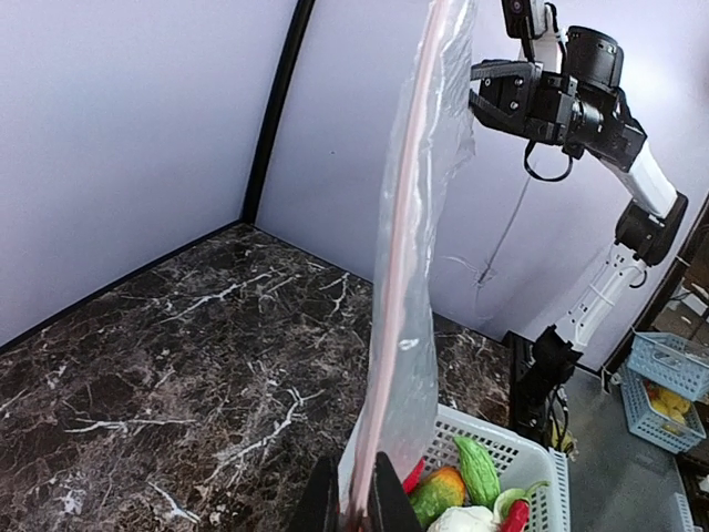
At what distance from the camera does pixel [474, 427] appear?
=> 16.3 inches
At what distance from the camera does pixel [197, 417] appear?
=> 17.1 inches
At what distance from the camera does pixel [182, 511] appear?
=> 12.6 inches
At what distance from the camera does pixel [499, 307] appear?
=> 33.5 inches
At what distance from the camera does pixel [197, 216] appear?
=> 30.9 inches
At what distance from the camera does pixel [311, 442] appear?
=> 18.0 inches
